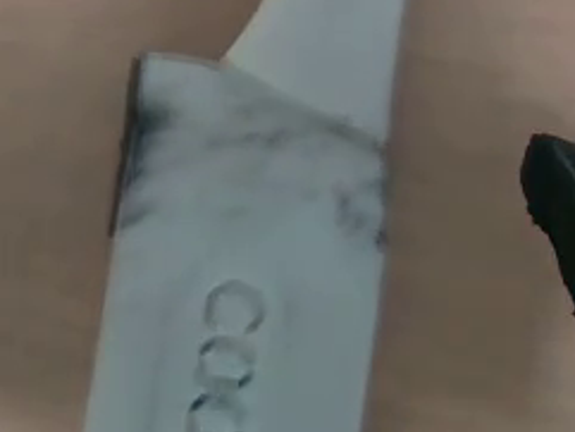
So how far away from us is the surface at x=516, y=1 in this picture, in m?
0.152 m.
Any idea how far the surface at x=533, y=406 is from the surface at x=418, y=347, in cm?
2.4 cm.
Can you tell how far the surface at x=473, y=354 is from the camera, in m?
0.149 m.
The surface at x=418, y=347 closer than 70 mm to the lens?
No.
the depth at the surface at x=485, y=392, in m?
0.149 m.
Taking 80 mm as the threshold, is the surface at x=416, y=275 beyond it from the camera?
Yes.
